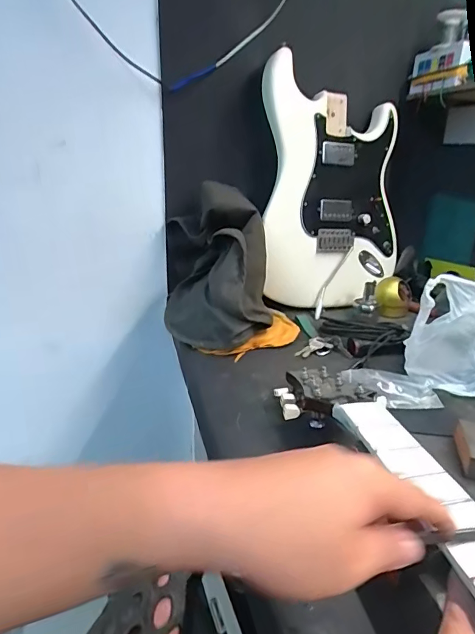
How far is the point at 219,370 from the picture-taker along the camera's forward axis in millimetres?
652

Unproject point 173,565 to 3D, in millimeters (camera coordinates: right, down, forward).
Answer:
(-33, 126, 220)

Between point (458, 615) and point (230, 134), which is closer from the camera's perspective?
point (458, 615)

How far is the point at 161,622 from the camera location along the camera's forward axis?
39.5 centimetres

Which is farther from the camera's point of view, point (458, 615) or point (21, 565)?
point (458, 615)

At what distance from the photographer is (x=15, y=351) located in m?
1.309

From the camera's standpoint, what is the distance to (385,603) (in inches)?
13.17

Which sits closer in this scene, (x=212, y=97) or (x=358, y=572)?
(x=358, y=572)

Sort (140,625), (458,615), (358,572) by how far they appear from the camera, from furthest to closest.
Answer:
(140,625)
(458,615)
(358,572)

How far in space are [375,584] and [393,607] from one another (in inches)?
0.74

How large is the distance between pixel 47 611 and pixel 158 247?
682 millimetres

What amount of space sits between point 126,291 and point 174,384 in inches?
10.43

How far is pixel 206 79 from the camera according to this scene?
751 mm

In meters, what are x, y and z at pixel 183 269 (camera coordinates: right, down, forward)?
(-0.102, -0.089, 0.821)

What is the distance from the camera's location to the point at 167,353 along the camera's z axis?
0.982 metres

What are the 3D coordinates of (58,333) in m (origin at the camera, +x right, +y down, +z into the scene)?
(-0.495, 0.046, 1.196)

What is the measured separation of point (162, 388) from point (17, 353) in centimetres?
56.2

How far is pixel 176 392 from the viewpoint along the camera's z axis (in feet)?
3.400

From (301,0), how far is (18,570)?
2.798 feet

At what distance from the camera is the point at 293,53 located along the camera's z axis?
0.735 meters

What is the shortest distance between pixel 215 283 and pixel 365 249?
1.131 ft

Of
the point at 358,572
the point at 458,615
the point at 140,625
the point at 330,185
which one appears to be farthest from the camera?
the point at 330,185

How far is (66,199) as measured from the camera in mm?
891
